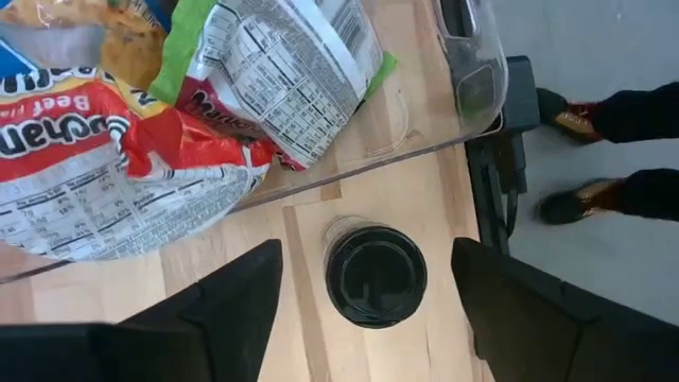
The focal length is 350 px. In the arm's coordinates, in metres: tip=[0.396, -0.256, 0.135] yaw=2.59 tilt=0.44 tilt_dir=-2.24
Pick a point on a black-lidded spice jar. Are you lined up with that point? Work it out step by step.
Black-lidded spice jar: at (376, 277)
Going straight down, the gripper lands at: (360, 246)
Error right in the picture ≈ 0.007 m
Error up in the picture ≈ -0.013 m
Picture right, in the arm's axes = (cos(yaw), sin(yaw)) = (cos(2.59), sin(2.59)) = (-0.852, 0.524)
Picture up, in the arm's axes = (-sin(yaw), cos(yaw)) = (-0.524, -0.852)
Move = error right × picture right + error up × picture up = 0.007 × (-0.852, 0.524) + (-0.013) × (-0.524, -0.852) = (0.001, 0.015) m
Goal = tip + move = (0.396, -0.256) + (0.001, 0.015) = (0.397, -0.241) m
Distance to move = √(0.001² + 0.015²) = 0.015 m
Lined up (within 0.02 m)? 0.015 < 0.02, so yes
